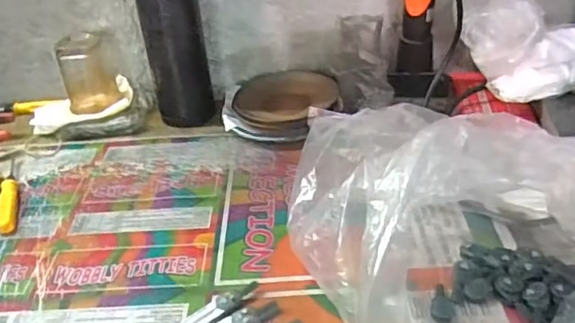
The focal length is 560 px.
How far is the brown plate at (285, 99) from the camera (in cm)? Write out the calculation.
Edge pixels: (232, 99), (338, 99)
True span ≈ 11.8 cm
Span in pixels = 338 - 232 = 106 px
Distance = focal length · true span / span in pixels = 560 · 11.8 / 106 = 62.3 cm
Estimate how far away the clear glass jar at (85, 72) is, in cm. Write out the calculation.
Edge pixels: (79, 32), (101, 111)
True span ≈ 9.5 cm
Span in pixels = √((101 - 79)² + (111 - 32)²) = 82 px
Distance = focal length · true span / span in pixels = 560 · 9.5 / 82 = 64.9 cm
